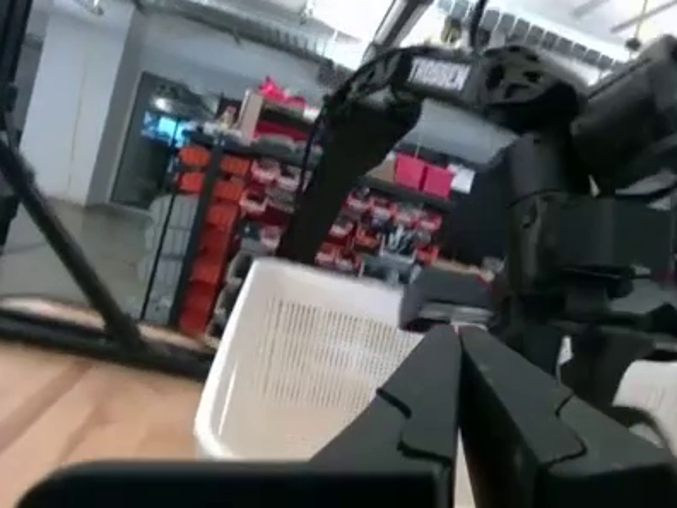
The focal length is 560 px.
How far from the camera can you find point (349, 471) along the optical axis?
0.036m

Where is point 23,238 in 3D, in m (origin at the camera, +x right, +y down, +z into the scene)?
(-2.016, -0.099, 3.800)

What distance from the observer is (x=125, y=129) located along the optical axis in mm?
4667

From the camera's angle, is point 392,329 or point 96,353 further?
point 96,353

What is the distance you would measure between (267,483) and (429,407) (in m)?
0.038

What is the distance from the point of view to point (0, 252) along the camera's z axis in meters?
3.595

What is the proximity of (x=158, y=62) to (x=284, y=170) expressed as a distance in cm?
296.3

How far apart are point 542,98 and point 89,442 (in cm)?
47.4

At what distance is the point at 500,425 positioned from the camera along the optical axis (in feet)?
0.228

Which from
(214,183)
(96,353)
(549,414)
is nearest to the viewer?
(549,414)

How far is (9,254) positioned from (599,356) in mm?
3934

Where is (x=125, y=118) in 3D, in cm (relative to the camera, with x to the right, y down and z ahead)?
(-169.5, -108.8, 466.5)

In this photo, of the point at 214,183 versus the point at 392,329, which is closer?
the point at 392,329

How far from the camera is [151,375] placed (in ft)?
2.264

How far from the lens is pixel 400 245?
2.124 metres

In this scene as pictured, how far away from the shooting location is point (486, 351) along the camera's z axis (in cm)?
8.7

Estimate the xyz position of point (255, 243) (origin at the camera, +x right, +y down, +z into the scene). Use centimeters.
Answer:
(-32.8, -4.1, 230.3)

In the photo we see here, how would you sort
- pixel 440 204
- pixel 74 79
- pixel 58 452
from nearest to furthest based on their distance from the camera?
pixel 58 452 < pixel 440 204 < pixel 74 79

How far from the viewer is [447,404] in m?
0.070

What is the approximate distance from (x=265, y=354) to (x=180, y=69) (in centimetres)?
472.8

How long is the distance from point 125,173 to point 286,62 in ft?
5.265

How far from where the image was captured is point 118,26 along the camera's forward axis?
4.584m

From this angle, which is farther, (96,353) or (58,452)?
(96,353)
